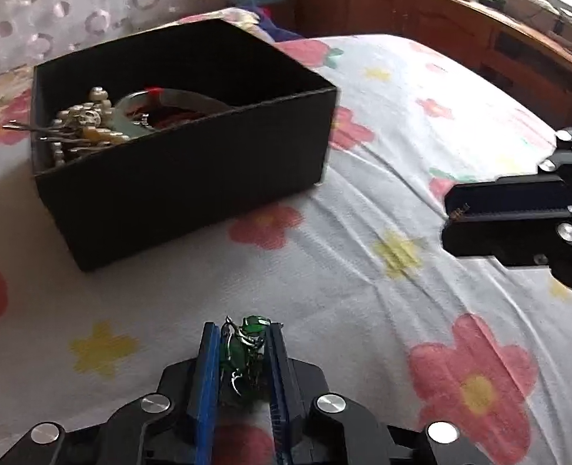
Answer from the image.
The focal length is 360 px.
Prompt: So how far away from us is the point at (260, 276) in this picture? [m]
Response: roughly 0.149 m

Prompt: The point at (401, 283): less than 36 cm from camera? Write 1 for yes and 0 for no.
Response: 1

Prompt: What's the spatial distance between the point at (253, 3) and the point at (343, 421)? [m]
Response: roughly 1.862 m

